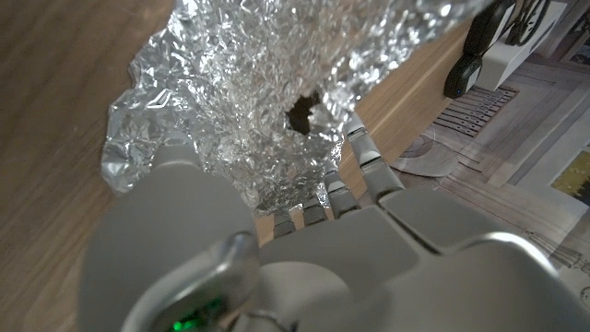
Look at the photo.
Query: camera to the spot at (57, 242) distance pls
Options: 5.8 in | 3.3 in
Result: 5.8 in
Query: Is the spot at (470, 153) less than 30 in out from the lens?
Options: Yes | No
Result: Yes
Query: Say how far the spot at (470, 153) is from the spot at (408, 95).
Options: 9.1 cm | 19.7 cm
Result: 19.7 cm
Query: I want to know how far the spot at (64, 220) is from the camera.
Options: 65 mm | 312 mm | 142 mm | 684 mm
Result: 142 mm
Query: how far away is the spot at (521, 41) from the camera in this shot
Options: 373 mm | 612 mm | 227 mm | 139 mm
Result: 373 mm
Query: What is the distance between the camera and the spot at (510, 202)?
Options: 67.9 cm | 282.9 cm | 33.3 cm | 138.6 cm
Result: 33.3 cm
